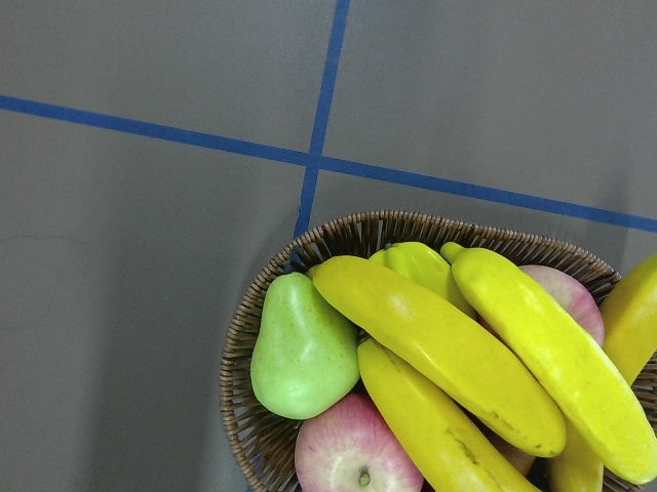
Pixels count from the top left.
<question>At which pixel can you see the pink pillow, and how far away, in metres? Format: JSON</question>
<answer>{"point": null, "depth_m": null}</answer>
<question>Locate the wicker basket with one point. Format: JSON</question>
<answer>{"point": [252, 436]}</answer>
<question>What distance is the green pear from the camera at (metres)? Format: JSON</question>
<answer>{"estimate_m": 0.284}</answer>
